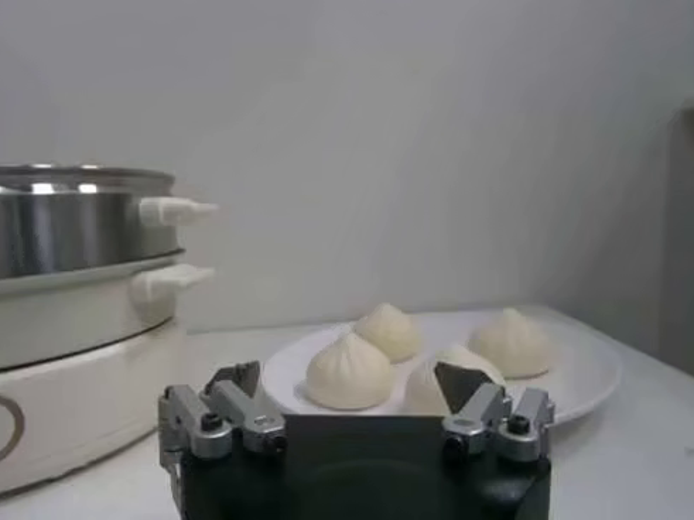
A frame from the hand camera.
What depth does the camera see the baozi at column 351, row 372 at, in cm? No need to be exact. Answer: 37 centimeters
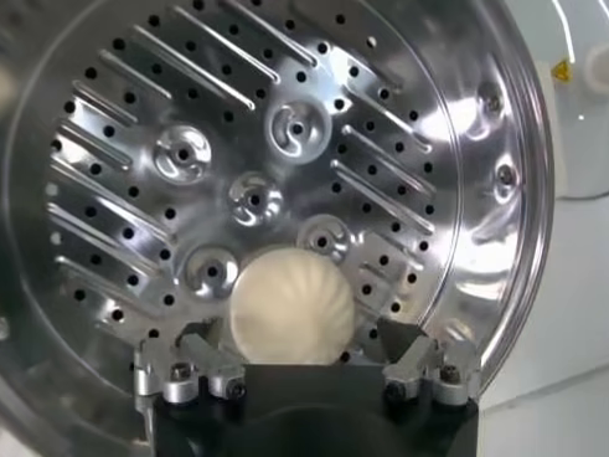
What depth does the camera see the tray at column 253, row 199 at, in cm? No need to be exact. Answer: 26 centimeters
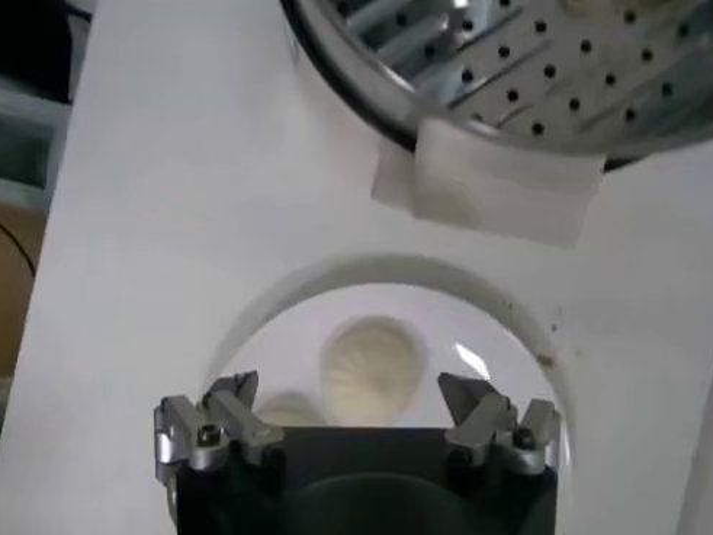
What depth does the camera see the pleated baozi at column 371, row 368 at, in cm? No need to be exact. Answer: 40 centimeters
